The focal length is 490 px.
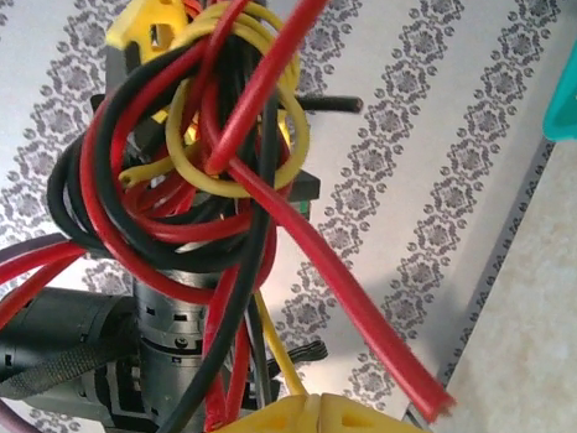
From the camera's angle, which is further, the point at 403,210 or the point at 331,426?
the point at 403,210

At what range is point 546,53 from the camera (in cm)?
70.0

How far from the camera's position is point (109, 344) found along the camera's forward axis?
0.229 m

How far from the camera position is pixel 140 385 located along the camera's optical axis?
0.782ft

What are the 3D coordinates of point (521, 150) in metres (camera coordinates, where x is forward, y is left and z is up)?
(0.707, -0.343, 0.097)

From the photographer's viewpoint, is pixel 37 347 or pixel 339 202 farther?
pixel 339 202

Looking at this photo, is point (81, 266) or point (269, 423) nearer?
point (269, 423)

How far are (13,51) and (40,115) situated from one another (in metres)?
0.085

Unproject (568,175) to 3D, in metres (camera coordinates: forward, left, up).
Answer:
(0.577, -0.339, 0.050)

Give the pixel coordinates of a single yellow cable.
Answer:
(281, 351)

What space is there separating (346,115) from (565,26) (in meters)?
0.348

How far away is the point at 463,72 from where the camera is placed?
27.26 inches

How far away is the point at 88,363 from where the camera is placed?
22.4 cm

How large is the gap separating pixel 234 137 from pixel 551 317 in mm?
505

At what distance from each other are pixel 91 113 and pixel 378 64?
0.391 m

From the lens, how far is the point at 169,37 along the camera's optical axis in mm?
181

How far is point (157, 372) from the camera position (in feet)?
0.725

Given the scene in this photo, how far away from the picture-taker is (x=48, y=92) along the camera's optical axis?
645mm

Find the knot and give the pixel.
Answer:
(198, 124)
